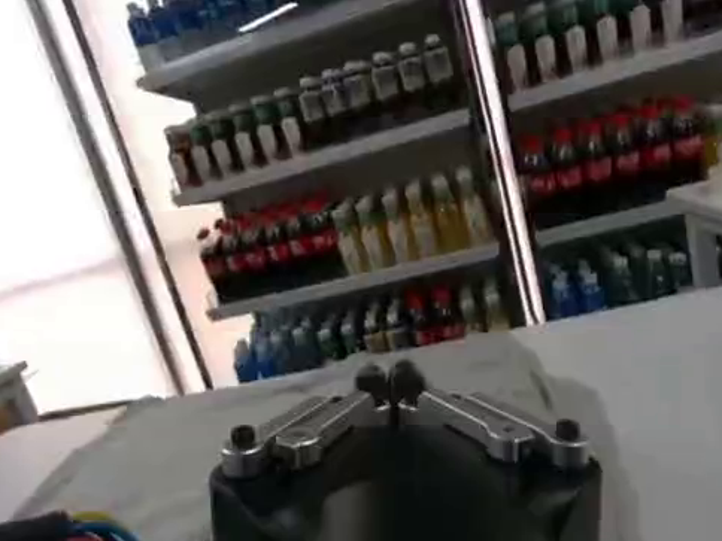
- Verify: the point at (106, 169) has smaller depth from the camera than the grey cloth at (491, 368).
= no
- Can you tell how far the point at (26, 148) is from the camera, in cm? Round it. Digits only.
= 222
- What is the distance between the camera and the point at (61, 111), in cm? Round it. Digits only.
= 214
